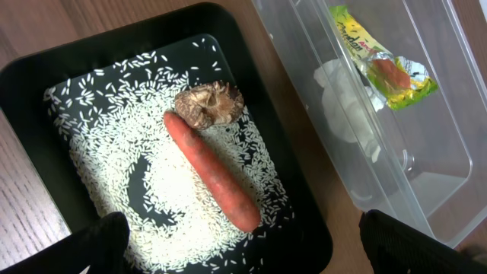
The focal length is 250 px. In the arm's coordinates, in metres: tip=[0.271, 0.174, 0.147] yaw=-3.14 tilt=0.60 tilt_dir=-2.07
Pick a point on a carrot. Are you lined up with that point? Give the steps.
Carrot: pixel (213, 175)
Spot straight below the gripper: (194, 180)
Offset right in the image ≈ 0.014 m
Offset up in the image ≈ 0.008 m
Image right, in the arm's axes = (cos(yaw), sin(yaw)) = (cos(-3.14), sin(-3.14)) = (-1.000, -0.002)
Image up, in the arm's axes = (-sin(yaw), cos(yaw)) = (0.002, -1.000)
Move = offset right · image right + offset up · image up = 0.014 · (-1.000, -0.002) + 0.008 · (0.002, -1.000) = (-0.014, -0.008) m
New position = tip + move = (0.271, 0.174) + (-0.014, -0.008) = (0.257, 0.166) m
Distance to move = √((-0.014)² + (-0.008)²) = 0.016 m
Lined up (within 0.02 m)? 0.016 < 0.02, so yes
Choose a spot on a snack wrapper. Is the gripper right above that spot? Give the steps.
Snack wrapper: pixel (388, 72)
Spot straight below the gripper: (194, 180)
Offset right in the image ≈ 0.174 m
Offset up in the image ≈ 0.108 m
Image right, in the arm's axes = (cos(yaw), sin(yaw)) = (cos(-3.14), sin(-3.14)) = (-1.000, -0.002)
Image up, in the arm's axes = (-sin(yaw), cos(yaw)) = (0.002, -1.000)
Move = offset right · image right + offset up · image up = 0.174 · (-1.000, -0.002) + 0.108 · (0.002, -1.000) = (-0.174, -0.108) m
New position = tip + move = (0.271, 0.174) + (-0.174, -0.108) = (0.097, 0.066) m
Distance to move = √((-0.174)² + (-0.108)²) = 0.205 m
Lined up (within 0.02 m)? 0.205 ≥ 0.02, so no
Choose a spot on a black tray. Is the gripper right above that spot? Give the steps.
Black tray: pixel (30, 76)
Spot straight below the gripper: (194, 180)
Offset right in the image ≈ -0.128 m
Offset up in the image ≈ 0.084 m
Image right, in the arm's axes = (cos(yaw), sin(yaw)) = (cos(-3.14), sin(-3.14)) = (-1.000, -0.002)
Image up, in the arm's axes = (-sin(yaw), cos(yaw)) = (0.002, -1.000)
Move = offset right · image right + offset up · image up = -0.128 · (-1.000, -0.002) + 0.084 · (0.002, -1.000) = (0.128, -0.084) m
New position = tip + move = (0.271, 0.174) + (0.128, -0.084) = (0.399, 0.090) m
Distance to move = √(0.128² + (-0.084)²) = 0.153 m
Lined up (within 0.02 m)? 0.153 ≥ 0.02, so no
